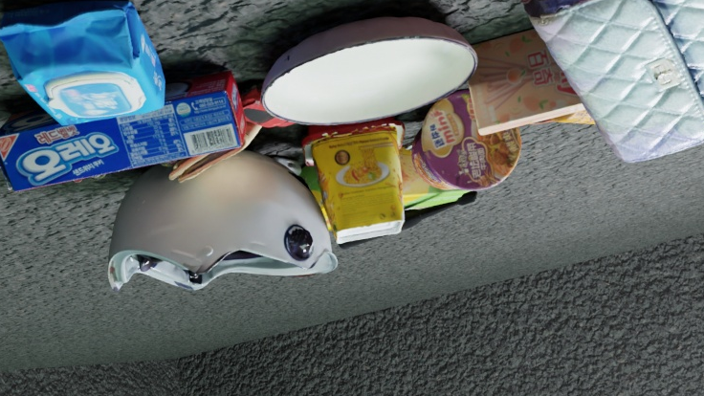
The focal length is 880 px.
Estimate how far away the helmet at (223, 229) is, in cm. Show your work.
Edge pixels: (108, 264), (332, 235)
Physical size parallel to the image plane ≈ 25.2 cm
Size in the image = √((332 - 108)² + (264 - 235)²) = 226 px
Depth = focal length × physical size / size in the image = 880 × 25.2 / 226 = 98.1 cm
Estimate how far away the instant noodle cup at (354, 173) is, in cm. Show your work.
Edge pixels: (354, 125), (354, 242)
Physical size parallel to the image plane ≈ 13.1 cm
Size in the image = 242 - 125 = 117 px
Depth = focal length × physical size / size in the image = 880 × 13.1 / 117 = 98.5 cm
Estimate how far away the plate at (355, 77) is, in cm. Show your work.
Edge pixels: (261, 90), (475, 51)
Physical size parallel to the image plane ≈ 19.2 cm
Size in the image = √((475 - 261)² + (90 - 51)²) = 218 px
Depth = focal length × physical size / size in the image = 880 × 19.2 / 218 = 77.5 cm
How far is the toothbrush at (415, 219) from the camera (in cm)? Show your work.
Edge pixels: (341, 246), (475, 192)
Physical size parallel to the image plane ≈ 18.8 cm
Size in the image = √((475 - 341)² + (246 - 192)²) = 144 px
Depth = focal length × physical size / size in the image = 880 × 18.8 / 144 = 114.9 cm
